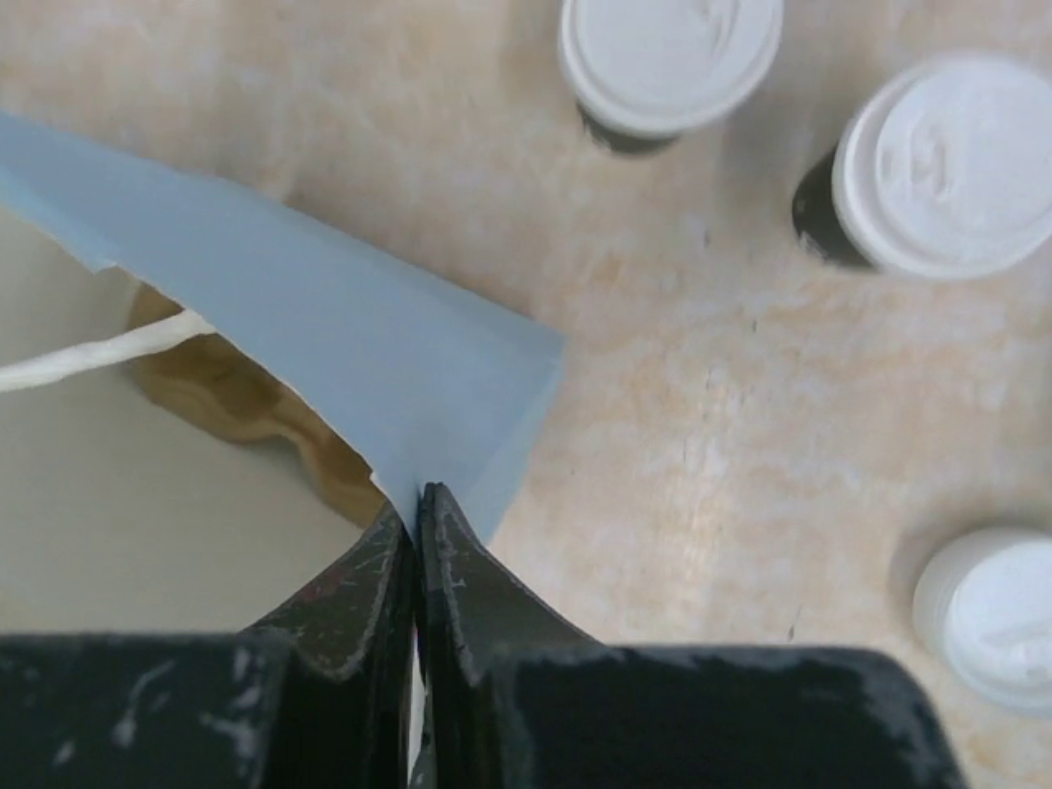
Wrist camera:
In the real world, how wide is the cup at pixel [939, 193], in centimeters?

8.6 cm

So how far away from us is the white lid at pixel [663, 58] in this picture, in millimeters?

289 mm

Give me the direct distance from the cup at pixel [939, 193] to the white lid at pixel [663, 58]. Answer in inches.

4.8 in

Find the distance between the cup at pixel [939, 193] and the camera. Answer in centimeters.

28.0 cm

